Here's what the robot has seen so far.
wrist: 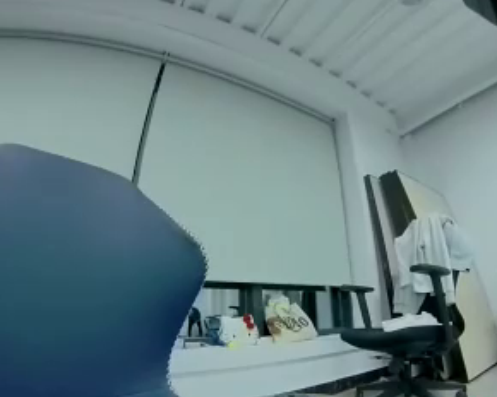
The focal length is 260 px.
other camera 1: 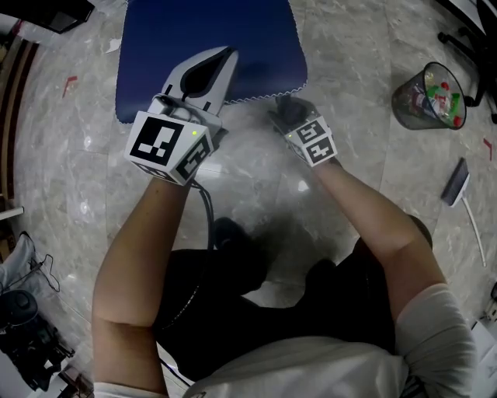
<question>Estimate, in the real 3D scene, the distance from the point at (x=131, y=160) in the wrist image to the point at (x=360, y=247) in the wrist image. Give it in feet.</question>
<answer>6.2 feet.</answer>
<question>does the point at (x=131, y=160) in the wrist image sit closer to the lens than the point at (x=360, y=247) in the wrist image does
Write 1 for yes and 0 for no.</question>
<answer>1</answer>
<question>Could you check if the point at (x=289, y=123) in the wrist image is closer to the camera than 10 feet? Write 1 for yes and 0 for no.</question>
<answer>1</answer>
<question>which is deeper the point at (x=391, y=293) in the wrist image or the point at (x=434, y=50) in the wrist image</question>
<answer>The point at (x=434, y=50) in the wrist image.</answer>
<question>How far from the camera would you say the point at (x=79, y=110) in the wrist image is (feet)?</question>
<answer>5.6 feet.</answer>
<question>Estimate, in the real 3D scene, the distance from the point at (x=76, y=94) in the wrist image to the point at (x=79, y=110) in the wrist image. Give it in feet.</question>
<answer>0.5 feet.</answer>
